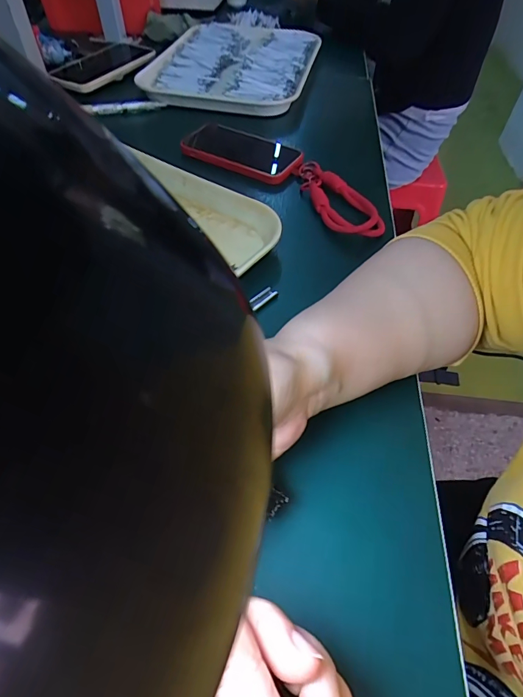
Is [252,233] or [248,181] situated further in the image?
[248,181]

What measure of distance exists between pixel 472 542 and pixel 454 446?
0.909 m

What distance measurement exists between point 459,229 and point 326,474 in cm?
18.5

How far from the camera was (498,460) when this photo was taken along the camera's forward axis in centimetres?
108.0

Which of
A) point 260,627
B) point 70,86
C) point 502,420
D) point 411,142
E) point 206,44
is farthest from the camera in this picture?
point 502,420

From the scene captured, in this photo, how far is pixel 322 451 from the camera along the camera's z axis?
0.234 metres

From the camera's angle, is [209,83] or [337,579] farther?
[209,83]

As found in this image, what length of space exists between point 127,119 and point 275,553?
56.3 centimetres

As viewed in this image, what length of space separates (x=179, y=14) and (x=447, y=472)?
118.6cm

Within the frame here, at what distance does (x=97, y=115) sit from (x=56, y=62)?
0.193 m

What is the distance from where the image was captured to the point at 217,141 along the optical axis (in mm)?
517

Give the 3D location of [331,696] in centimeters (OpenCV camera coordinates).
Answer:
(2.1, 10.6, 12.2)

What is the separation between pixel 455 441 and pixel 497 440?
121 mm

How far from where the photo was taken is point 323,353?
19.0cm

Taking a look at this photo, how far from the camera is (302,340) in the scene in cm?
19.0

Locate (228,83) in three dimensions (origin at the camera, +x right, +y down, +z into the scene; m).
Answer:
(-0.046, -0.374, 0.567)

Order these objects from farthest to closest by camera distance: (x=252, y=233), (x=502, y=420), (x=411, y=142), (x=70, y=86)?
(x=502, y=420) → (x=411, y=142) → (x=70, y=86) → (x=252, y=233)

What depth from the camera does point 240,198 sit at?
376 millimetres

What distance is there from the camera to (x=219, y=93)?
0.558 m

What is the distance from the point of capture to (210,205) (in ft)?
1.288

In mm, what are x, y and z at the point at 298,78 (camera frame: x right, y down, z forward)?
(54, -399, 594)

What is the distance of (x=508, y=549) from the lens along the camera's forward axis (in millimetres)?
196

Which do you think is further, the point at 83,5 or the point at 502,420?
the point at 502,420
